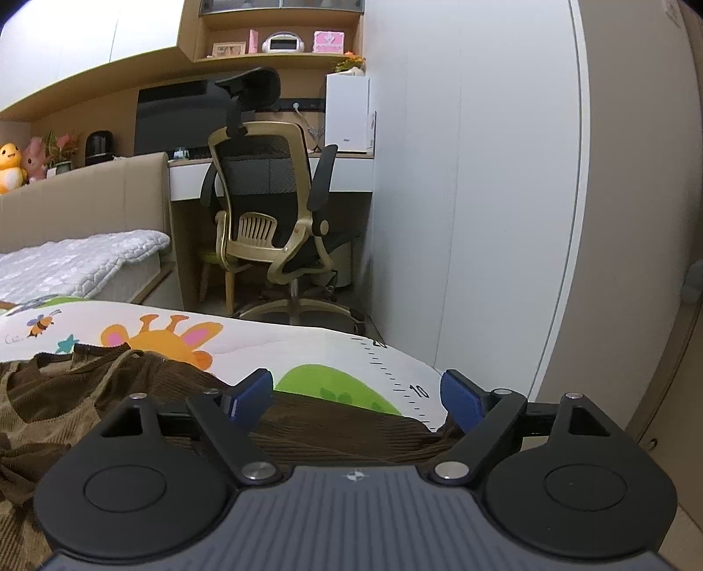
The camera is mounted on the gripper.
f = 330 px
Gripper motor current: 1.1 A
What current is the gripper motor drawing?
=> 1.1 A
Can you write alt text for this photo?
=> A gripper reaches toward a brown garment on a cartoon-printed mat in a bedroom with a desk and chair.
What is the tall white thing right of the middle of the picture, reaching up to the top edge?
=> A white wardrobe or cabinet
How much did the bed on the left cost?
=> The photo doesn't show what the bed cost, so I can't tell.
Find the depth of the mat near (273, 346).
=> 35.7cm
